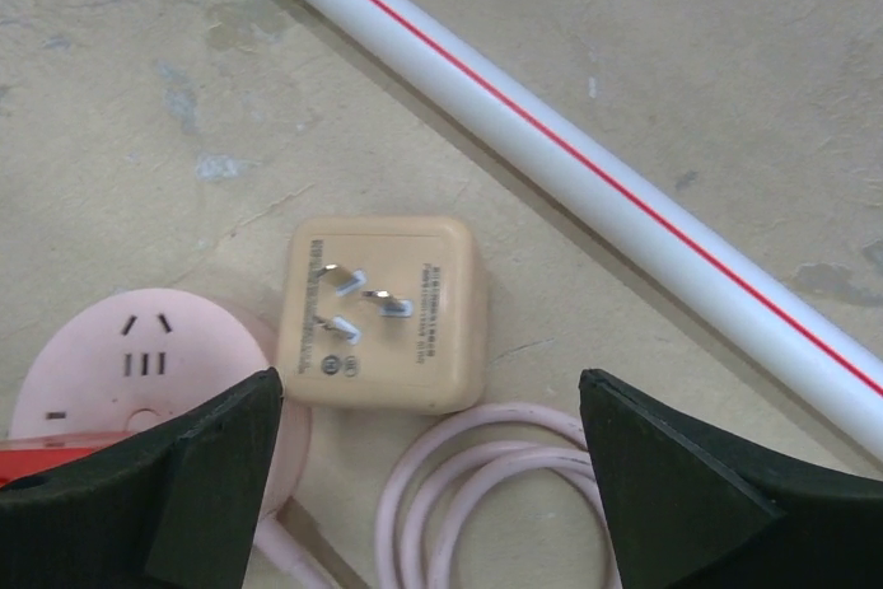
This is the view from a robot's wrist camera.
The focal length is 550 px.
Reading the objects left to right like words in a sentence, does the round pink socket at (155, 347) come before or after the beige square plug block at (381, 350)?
before
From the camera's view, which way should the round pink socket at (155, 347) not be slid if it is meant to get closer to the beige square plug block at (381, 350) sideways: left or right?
left
